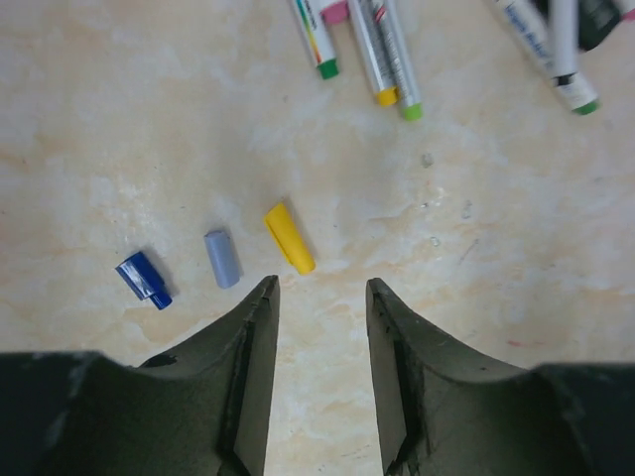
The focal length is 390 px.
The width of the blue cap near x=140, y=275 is 0.6 inches.
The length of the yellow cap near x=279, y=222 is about 1.6 inches.
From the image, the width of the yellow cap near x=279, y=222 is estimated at 0.5 inches.
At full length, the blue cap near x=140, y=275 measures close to 1.3 inches.
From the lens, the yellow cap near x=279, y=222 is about 8.1 inches away.
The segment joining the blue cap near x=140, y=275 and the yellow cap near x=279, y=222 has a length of 3.1 inches.
